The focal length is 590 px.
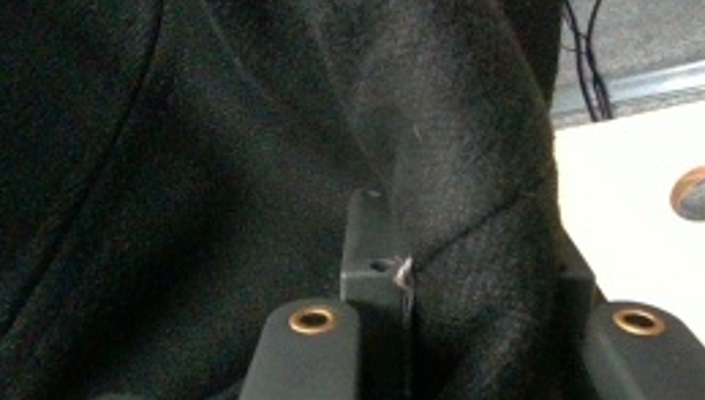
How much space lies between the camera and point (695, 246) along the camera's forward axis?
1.260 feet

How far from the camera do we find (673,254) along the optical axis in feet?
1.286

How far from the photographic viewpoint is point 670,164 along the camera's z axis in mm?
431

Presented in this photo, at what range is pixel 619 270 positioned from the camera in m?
0.414

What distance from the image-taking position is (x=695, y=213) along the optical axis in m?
0.397

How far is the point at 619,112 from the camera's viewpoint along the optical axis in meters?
1.302

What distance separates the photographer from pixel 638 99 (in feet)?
4.235

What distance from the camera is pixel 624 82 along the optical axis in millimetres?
1343
